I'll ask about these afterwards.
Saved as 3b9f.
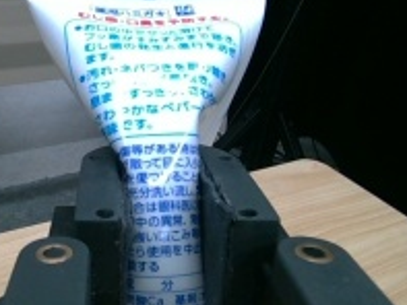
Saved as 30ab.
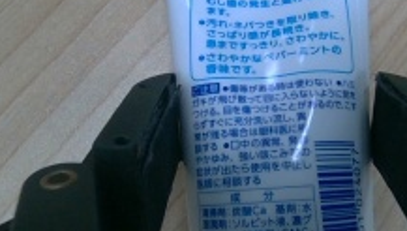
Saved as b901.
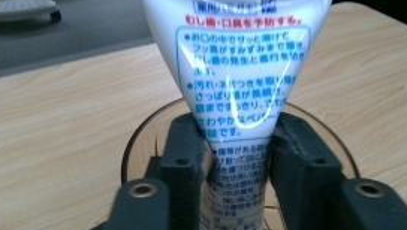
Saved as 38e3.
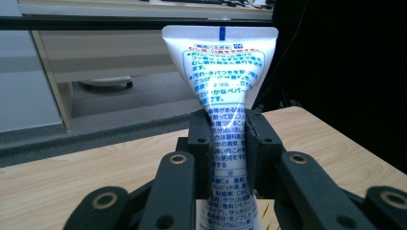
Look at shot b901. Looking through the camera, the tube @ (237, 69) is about 3.5 inches away.
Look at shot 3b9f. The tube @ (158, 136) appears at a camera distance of 3.7 inches.
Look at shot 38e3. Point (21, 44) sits 41.2 inches from the camera.
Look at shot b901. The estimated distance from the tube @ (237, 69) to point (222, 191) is 1.4 inches.
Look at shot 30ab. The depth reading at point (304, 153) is 3.6 inches.
